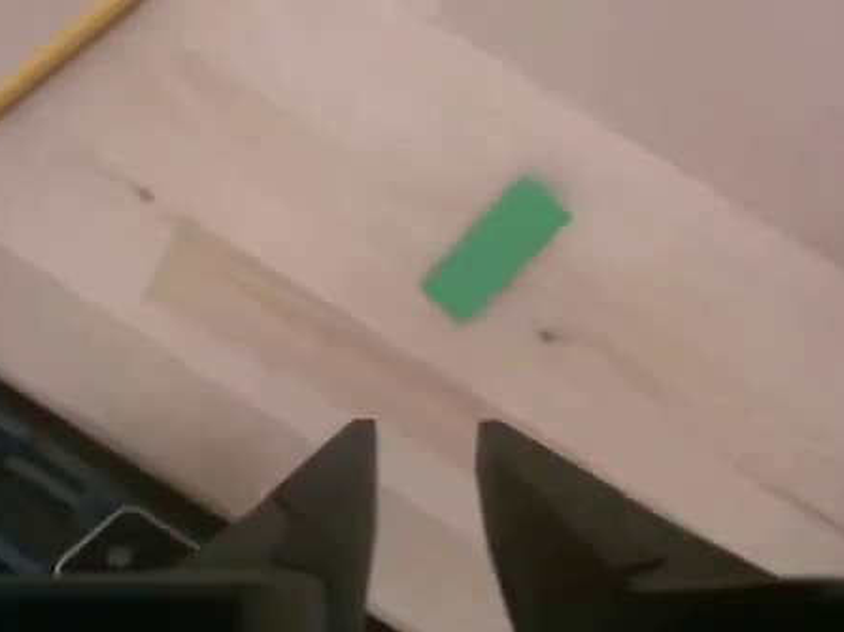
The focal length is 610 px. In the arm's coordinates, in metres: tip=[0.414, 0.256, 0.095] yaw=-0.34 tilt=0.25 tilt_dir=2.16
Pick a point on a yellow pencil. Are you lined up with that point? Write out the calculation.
Yellow pencil: at (25, 80)
Spot straight below the gripper: (473, 333)
Gap right in the picture ≈ -0.155 m
Gap up in the picture ≈ 0.084 m
Picture right, in the arm's axes = (cos(yaw), sin(yaw)) = (cos(-0.34), sin(-0.34)) = (0.943, -0.333)
Picture up, in the arm's axes = (-sin(yaw), cos(yaw)) = (0.333, 0.943)
Move = gap right × picture right + gap up × picture up = -0.155 × (0.943, -0.333) + 0.084 × (0.333, 0.943) = (-0.118, 0.131) m
Target = tip + move = (0.414, 0.256) + (-0.118, 0.131) = (0.296, 0.387) m
Length of the move = √((-0.118)² + 0.131²) = 0.176 m
Lined up (within 0.02 m)? 0.176 ≥ 0.02, so no
